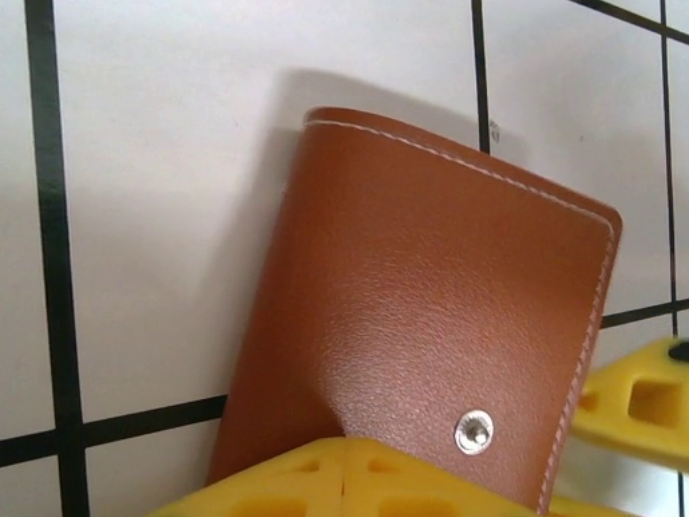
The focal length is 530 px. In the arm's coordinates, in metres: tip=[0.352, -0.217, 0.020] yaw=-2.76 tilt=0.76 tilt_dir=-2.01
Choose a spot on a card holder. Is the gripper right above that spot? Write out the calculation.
Card holder: pixel (431, 310)
Going straight down, the gripper lands at: (300, 444)
Error right in the image ≈ 0.018 m
Error up in the image ≈ 0.026 m
Image right, in the arm's axes = (cos(yaw), sin(yaw)) = (cos(-2.76), sin(-2.76)) = (-0.928, -0.372)
Image up, in the arm's axes = (-sin(yaw), cos(yaw)) = (0.372, -0.928)
Move = error right × image right + error up × image up = 0.018 × (-0.928, -0.372) + 0.026 × (0.372, -0.928) = (-0.007, -0.031) m
New position = tip + move = (0.352, -0.217) + (-0.007, -0.031) = (0.345, -0.248) m
Distance to move = √((-0.007)² + (-0.031)²) = 0.032 m
Lined up (within 0.02 m)? 0.032 ≥ 0.02, so no
